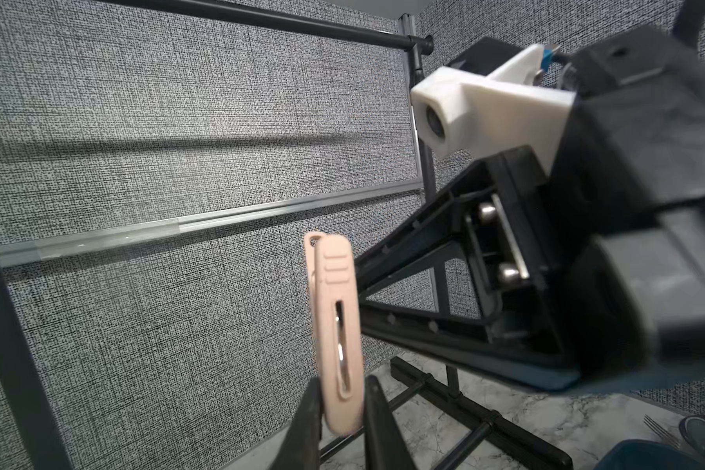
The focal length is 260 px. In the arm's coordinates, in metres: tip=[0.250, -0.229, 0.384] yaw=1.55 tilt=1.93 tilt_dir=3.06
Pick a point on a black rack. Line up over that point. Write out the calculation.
Black rack: pixel (45, 446)
Where the gripper would land: (337, 388)
Offset right in the image ≈ -0.279 m
Offset up in the image ≈ 0.122 m (measured parallel to the ground, though from here the point appears below the landing spot)
Image right, in the arm's axes = (cos(yaw), sin(yaw)) = (cos(1.55), sin(1.55)) = (0.021, 1.000)
Image up, in the arm's axes = (-sin(yaw), cos(yaw)) = (-1.000, 0.021)
Move = offset right × image right + offset up × image up = -0.279 × (0.021, 1.000) + 0.122 × (-1.000, 0.021) = (-0.128, -0.276) m
New position = tip + move = (0.250, -0.229) + (-0.128, -0.276) = (0.122, -0.505) m
Length of the move = √((-0.128)² + (-0.276)²) = 0.304 m
Lined up already (within 0.02 m)? 0.304 ≥ 0.02, so no
